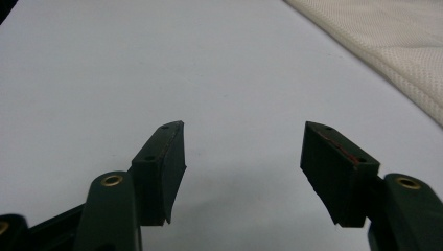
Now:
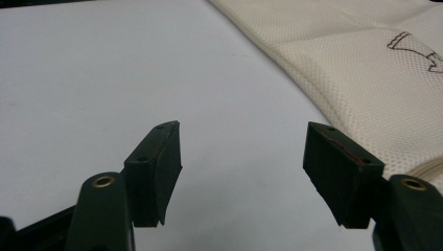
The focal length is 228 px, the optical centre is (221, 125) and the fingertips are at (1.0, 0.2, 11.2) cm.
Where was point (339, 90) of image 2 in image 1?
out of view
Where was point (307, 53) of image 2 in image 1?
[413, 59]
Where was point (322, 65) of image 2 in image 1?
[432, 70]
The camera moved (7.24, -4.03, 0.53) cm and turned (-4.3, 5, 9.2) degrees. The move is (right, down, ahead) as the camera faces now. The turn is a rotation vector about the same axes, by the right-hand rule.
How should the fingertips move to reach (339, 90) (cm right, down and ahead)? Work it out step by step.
Same point in image 1: out of view, so can't triangulate
Depth ≈ 22.3 cm
Right of the camera ≈ 11.7 cm
Down from the camera ≈ -3.5 cm
From the fingertips = (right, down, depth) - fingertips = (11.7, -3.5, 22.3) - (1.0, 0.2, 11.2) = (10.7, -3.7, 11.1) cm
Would closing now pinch that exact spot? no
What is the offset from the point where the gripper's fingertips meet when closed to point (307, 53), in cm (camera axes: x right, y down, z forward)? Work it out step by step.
Same point in image 1: (413, 59)
Lens distortion: small
With the camera's turn undone = (413, 59) rotated by (4.3, -5, -9.2) degrees = (373, 17)
Shift in x = 373 - 307 = 66 px
Pixels from centre = 373 - 221 = 152 px
Depth = (focal length * move right - pixels from centre * move ahead) / shift = (228 * 7.24 - 152 * 0.53) / 66 = (1650.72 - 80.56) / 66 = 1570.16 / 66 = 23.8 cm
Right of the camera = (x - centre x) * depth / focal length = (307 - 221) * 23.8 / 228 = 9.0 cm
Down from the camera = (y - centre y) * depth / focal length = (53 - 125) * 23.8 / 228 = -7.5 cm
From the fingertips = (right, down, depth) - fingertips = (9.0, -7.5, 23.8) - (1.0, 0.2, 11.2) = (8.0, -7.7, 12.6) cm
Would closing now pinch that exact spot? no
